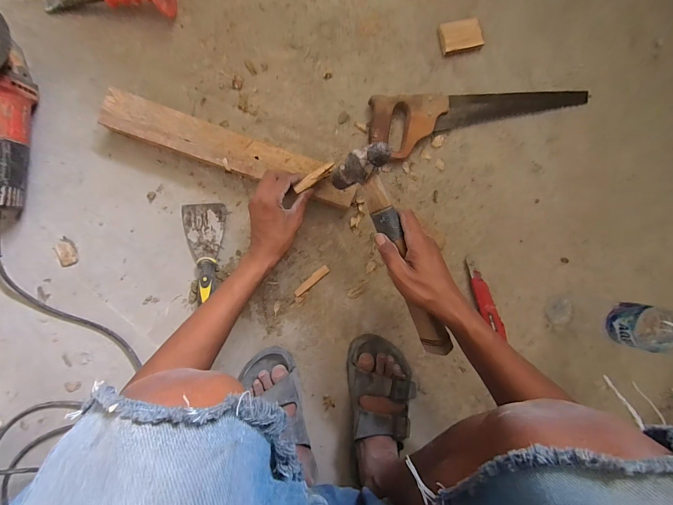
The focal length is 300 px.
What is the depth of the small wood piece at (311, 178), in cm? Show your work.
Edge pixels: (294, 192), (334, 163)
Physical span parallel to the image plane ≈ 7.5 cm
Span in pixels = √((334 − 294)² + (192 − 163)²) = 49 px
Depth = focal length × physical span / span in pixels = 300 × 7.5 / 49 = 45.9 cm
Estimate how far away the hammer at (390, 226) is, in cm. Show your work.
Edge pixels: (361, 147), (428, 351)
Physical span parallel to the image plane ≈ 29.1 cm
Span in pixels = √((428 − 361)² + (351 − 147)²) = 215 px
Depth = focal length × physical span / span in pixels = 300 × 29.1 / 215 = 40.6 cm
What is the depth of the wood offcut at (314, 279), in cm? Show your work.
Edge pixels: (294, 295), (328, 267)
Physical span parallel to the image plane ≈ 7.7 cm
Span in pixels = √((328 − 294)² + (295 − 267)²) = 44 px
Depth = focal length × physical span / span in pixels = 300 × 7.7 / 44 = 52.5 cm
